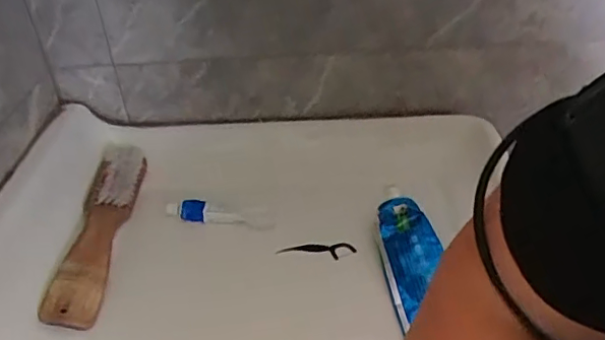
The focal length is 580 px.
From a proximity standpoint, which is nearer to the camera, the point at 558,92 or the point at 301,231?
the point at 301,231

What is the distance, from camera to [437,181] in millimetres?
580

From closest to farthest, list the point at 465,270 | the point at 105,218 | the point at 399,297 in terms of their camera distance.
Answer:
the point at 465,270, the point at 399,297, the point at 105,218

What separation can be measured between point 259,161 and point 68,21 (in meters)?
0.223

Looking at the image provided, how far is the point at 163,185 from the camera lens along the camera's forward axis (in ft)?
1.902

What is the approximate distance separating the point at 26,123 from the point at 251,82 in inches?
8.50

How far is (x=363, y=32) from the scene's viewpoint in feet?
1.897

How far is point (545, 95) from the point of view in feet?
2.056

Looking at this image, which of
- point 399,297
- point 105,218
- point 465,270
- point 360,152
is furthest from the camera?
point 360,152

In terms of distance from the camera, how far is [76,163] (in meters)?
0.595

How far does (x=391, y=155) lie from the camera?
23.33 inches

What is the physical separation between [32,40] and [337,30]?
0.287 meters

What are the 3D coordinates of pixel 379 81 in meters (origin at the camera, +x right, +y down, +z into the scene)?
(0.082, -0.094, 0.621)

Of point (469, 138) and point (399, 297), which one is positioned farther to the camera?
point (469, 138)

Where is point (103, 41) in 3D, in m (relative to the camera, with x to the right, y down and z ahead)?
(-0.190, -0.123, 0.559)

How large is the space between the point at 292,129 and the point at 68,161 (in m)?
0.230

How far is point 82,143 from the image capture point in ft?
1.944

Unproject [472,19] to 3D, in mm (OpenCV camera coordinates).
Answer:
(173, -153, 593)

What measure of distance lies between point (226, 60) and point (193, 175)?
0.398 ft

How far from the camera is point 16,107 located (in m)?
0.517

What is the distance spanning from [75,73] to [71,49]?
25 mm

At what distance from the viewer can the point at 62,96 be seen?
23.01 inches
